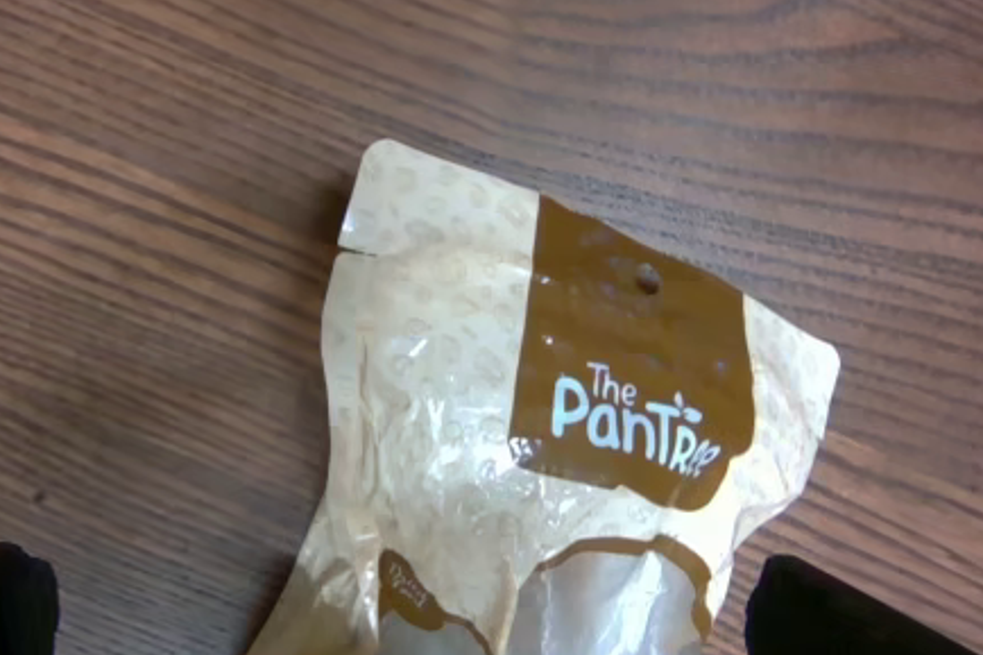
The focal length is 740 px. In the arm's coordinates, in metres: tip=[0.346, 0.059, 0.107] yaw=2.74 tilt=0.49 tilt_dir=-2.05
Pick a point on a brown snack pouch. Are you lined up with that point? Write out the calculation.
Brown snack pouch: at (580, 397)
Where the gripper would land: (375, 493)
Gap right in the picture ≈ 0.044 m
Gap up in the picture ≈ 0.022 m
Picture right, in the arm's axes = (cos(yaw), sin(yaw)) = (cos(2.74), sin(2.74)) = (-0.920, 0.391)
Picture up, in the arm's axes = (-sin(yaw), cos(yaw)) = (-0.391, -0.920)
Move = gap right × picture right + gap up × picture up = 0.044 × (-0.920, 0.391) + 0.022 × (-0.391, -0.920) = (-0.049, -0.003) m
Target = tip + move = (0.346, 0.059) + (-0.049, -0.003) = (0.297, 0.056) m
Length of the move = √((-0.049)² + (-0.003)²) = 0.049 m
Lined up (within 0.02 m)? 0.049 ≥ 0.02, so no
